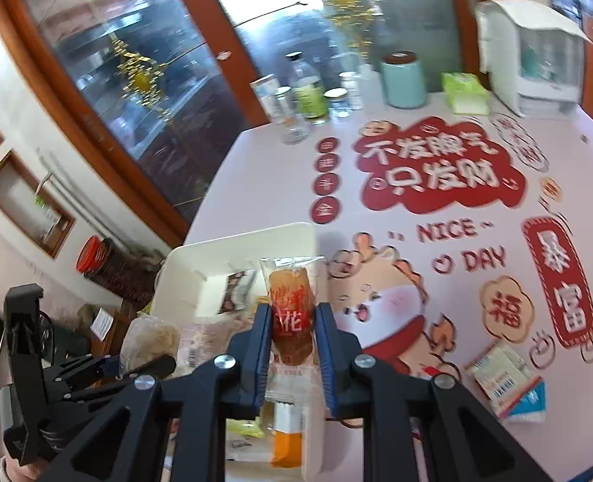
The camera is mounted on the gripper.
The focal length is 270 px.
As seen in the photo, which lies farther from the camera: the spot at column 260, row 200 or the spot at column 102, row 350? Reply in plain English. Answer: Seen from the camera, of the spot at column 260, row 200 and the spot at column 102, row 350 the further one is the spot at column 102, row 350.
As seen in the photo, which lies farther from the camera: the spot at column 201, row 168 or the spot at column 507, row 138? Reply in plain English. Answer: Seen from the camera, of the spot at column 201, row 168 and the spot at column 507, row 138 the further one is the spot at column 201, row 168.
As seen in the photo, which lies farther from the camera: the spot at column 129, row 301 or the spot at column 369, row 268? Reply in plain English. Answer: Seen from the camera, of the spot at column 129, row 301 and the spot at column 369, row 268 the further one is the spot at column 129, row 301.
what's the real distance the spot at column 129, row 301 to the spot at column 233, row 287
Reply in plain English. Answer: The 3D distance between the spot at column 129, row 301 and the spot at column 233, row 287 comes to 1195 mm.
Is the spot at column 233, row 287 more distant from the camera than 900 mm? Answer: No
